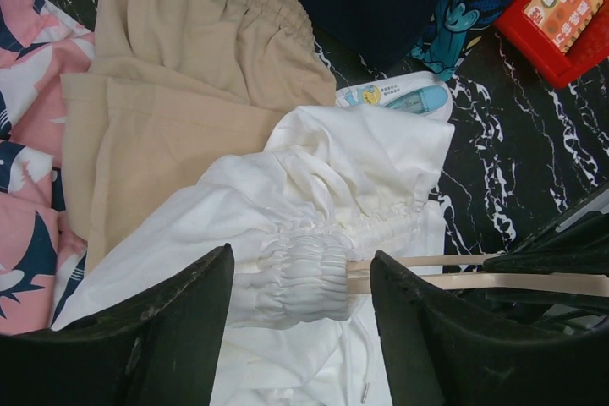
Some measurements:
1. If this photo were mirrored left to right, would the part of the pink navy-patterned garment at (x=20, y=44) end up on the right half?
Yes
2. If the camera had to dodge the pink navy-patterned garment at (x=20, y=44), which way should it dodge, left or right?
Right
